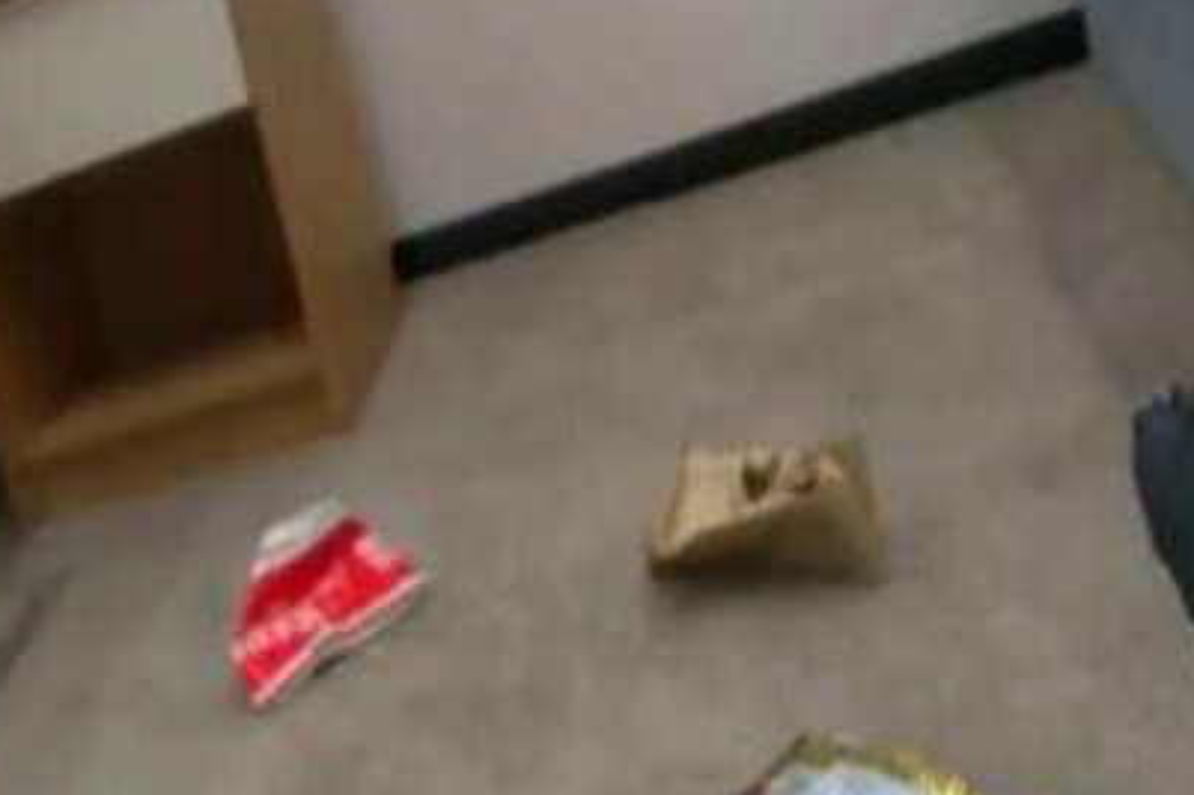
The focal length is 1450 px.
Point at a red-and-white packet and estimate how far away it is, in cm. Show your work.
Pixel: (326, 591)
Edge pixels: (230, 644), (384, 542)
Size in the image = √((384 − 230)² + (644 − 542)²) = 185 px
Real size ≈ 14.2 cm
Distance from the camera = focal length × real size / size in the image = 1450 × 14.2 / 185 = 111.3 cm
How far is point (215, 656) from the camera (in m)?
1.21
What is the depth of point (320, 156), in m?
1.60
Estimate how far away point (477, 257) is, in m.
1.84
